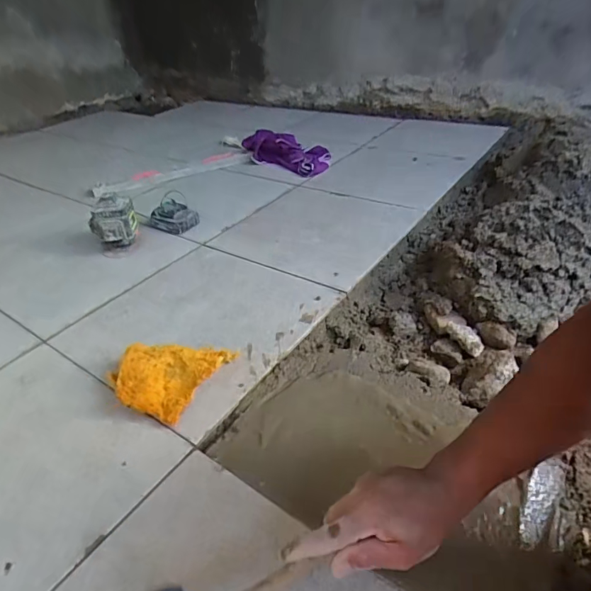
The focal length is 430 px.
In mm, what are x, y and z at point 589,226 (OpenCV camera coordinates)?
(694, -163, 1007)

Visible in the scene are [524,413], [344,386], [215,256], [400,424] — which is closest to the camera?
[524,413]

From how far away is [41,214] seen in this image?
1.337 m

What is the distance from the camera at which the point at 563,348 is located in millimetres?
388

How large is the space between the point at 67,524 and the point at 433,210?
3.304 ft

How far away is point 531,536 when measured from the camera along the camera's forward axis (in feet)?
1.504

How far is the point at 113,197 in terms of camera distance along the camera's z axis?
978mm

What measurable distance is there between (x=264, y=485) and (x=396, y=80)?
1.825 metres

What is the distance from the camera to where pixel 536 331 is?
0.775 metres

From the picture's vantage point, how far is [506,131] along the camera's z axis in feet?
5.132

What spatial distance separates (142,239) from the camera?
1.039 meters

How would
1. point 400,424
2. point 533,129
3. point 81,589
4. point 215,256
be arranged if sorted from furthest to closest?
1. point 533,129
2. point 215,256
3. point 400,424
4. point 81,589

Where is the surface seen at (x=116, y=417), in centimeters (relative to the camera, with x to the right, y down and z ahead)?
(-26.5, 18.0, 63.0)

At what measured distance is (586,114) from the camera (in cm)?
145.5

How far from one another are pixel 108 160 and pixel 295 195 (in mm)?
708

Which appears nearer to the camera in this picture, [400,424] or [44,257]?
[400,424]

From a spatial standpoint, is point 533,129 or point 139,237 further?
point 533,129

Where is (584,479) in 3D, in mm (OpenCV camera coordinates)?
(389, 247, 572)

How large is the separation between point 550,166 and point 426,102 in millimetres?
847

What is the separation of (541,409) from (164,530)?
0.421 metres

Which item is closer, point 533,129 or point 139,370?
point 139,370

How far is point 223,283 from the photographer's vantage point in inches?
34.32

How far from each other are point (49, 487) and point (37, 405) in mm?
164
